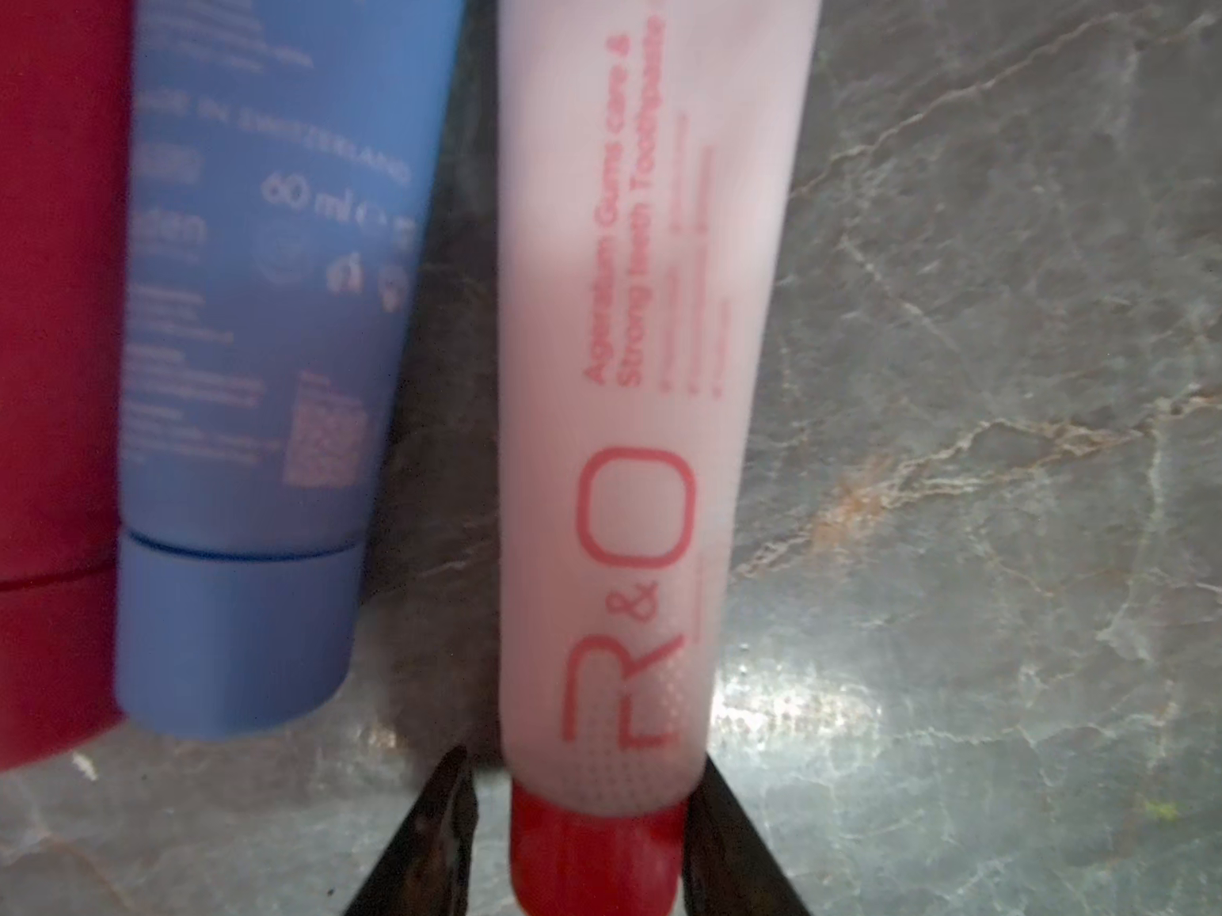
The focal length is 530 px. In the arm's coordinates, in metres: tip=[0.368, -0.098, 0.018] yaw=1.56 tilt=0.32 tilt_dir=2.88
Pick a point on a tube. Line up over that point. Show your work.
Tube: pixel (291, 96)
Going straight down, the gripper lands at: (575, 772)
Error right in the picture: about -0.034 m
Error up in the picture: about 0.095 m
Picture right, in the arm's axes = (cos(yaw), sin(yaw)) = (cos(1.56), sin(1.56)) = (0.011, 1.000)
Picture up, in the arm's axes = (-sin(yaw), cos(yaw)) = (-1.000, 0.011)
Move = error right * picture right + error up * picture up = -0.034 * (0.011, 1.000) + 0.095 * (-1.000, 0.011) = (-0.095, -0.033) m
Goal = tip + move = (0.368, -0.098) + (-0.095, -0.033) = (0.273, -0.131) m
Length of the move = sqrt((-0.095)^2 + (-0.033)^2) = 0.101 m
Lined up before the move (within 0.02 m)? 0.101 >= 0.02, so no
